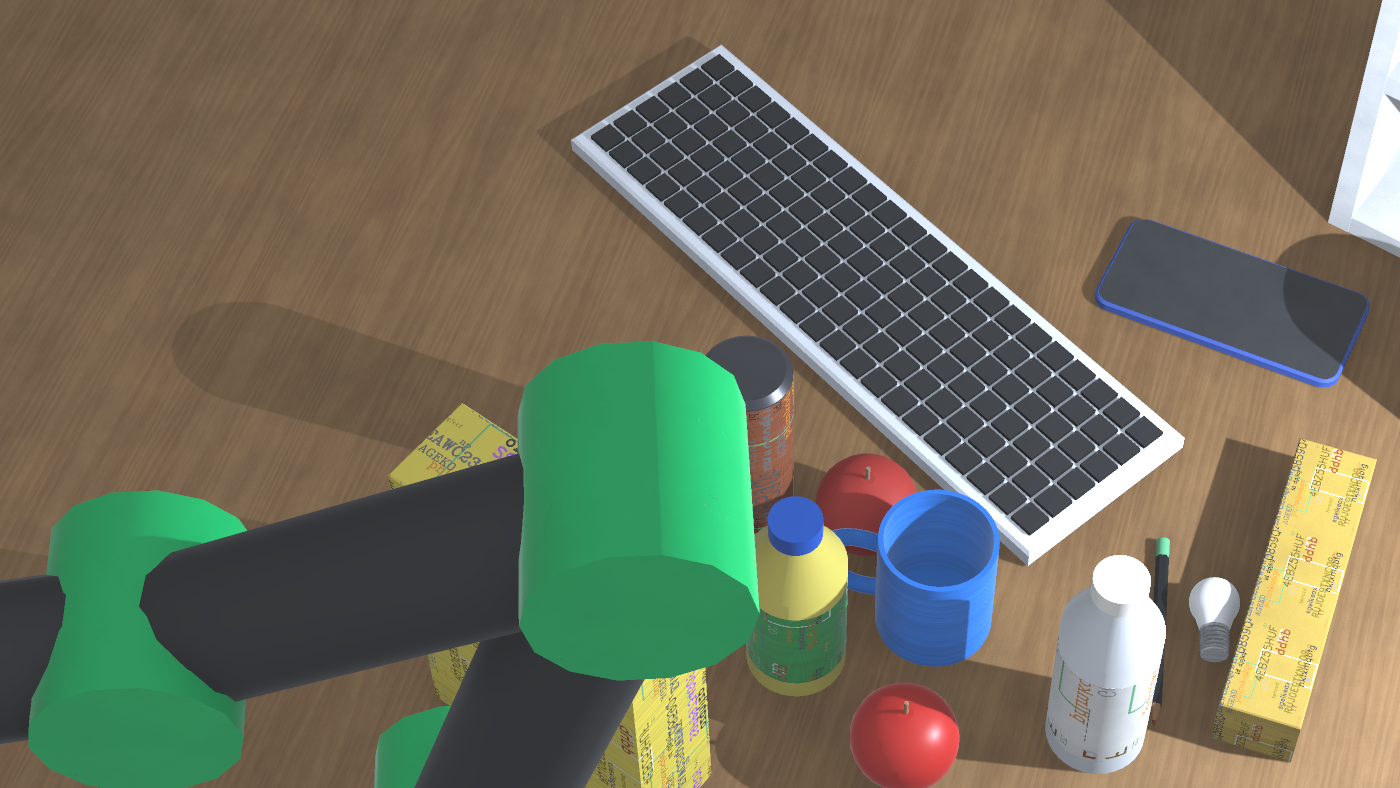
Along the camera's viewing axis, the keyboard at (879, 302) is 5.5 ft out.
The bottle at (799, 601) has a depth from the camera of 4.8 ft.
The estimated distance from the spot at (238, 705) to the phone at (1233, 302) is 2.5 ft.
